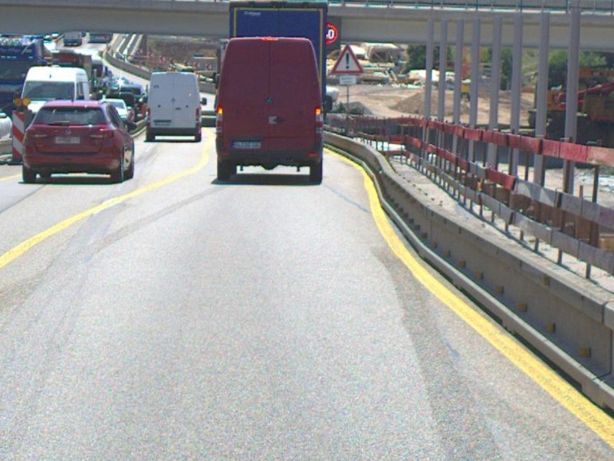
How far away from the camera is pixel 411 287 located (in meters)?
20.8

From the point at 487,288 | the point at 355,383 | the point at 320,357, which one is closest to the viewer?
the point at 355,383

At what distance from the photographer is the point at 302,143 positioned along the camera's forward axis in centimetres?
4696

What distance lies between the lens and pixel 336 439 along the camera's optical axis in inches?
459

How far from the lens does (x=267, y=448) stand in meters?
11.2

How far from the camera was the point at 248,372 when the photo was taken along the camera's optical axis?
14456mm

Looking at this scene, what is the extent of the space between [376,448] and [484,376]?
3.29 metres

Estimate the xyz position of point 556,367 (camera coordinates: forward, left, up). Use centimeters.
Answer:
(1501, -141, -77)

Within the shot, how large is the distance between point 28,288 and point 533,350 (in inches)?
206

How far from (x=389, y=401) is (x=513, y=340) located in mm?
3471

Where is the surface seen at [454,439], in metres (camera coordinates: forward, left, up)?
(11.77, -0.66, -0.92)

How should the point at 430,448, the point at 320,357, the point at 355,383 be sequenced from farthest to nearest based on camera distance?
the point at 320,357, the point at 355,383, the point at 430,448

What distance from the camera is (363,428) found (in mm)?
12129

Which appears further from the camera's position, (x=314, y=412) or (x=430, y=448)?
(x=314, y=412)

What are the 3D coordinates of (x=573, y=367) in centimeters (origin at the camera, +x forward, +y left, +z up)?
(1501, -151, -77)

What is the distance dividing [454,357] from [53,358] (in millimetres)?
2354

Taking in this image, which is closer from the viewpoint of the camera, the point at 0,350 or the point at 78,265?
the point at 0,350

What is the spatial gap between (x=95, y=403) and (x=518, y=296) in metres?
6.30

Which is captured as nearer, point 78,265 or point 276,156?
point 78,265

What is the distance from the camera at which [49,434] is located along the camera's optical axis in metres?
11.7

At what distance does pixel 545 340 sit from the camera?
1657 centimetres

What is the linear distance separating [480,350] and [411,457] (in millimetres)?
4727

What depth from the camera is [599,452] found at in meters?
11.5
